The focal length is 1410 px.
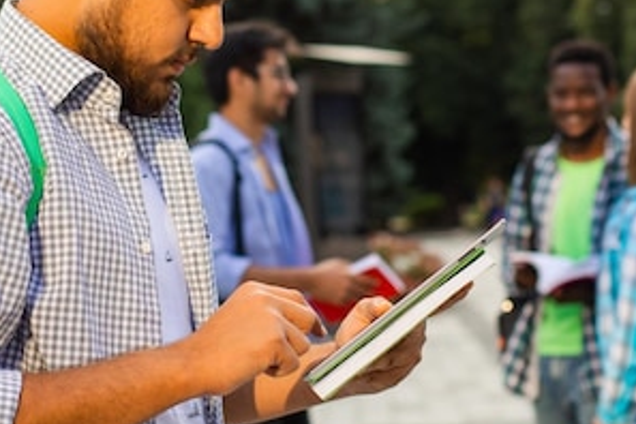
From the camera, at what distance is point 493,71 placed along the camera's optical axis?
49.7 meters

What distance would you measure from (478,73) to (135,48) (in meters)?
48.0

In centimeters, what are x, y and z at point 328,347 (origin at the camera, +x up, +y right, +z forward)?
(-21, 2, 219)

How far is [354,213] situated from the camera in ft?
67.0

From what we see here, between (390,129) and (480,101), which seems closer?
(390,129)

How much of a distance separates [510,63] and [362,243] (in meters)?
31.2

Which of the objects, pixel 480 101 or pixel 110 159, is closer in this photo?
pixel 110 159

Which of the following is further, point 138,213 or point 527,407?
point 527,407

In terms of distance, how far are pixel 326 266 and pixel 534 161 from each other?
1.15 m

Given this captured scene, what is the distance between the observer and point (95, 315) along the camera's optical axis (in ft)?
5.60

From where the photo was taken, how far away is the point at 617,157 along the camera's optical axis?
16.4ft

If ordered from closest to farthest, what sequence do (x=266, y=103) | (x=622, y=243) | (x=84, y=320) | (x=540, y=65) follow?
(x=84, y=320)
(x=622, y=243)
(x=266, y=103)
(x=540, y=65)

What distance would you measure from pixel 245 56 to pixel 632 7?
40888 mm

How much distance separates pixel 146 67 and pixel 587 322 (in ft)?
10.4

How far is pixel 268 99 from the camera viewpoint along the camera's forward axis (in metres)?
4.79

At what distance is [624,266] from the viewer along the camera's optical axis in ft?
13.2

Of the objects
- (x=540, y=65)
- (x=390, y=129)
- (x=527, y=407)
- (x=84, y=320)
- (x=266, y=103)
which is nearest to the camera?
(x=84, y=320)

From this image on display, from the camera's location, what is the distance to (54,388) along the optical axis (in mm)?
1572

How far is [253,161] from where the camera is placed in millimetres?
4723

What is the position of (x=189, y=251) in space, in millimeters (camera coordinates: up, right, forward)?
(-56, -182, 1997)

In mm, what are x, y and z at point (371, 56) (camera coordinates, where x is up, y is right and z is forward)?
(2567, 884, 23338)

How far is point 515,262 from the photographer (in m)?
4.85

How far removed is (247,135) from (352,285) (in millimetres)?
758
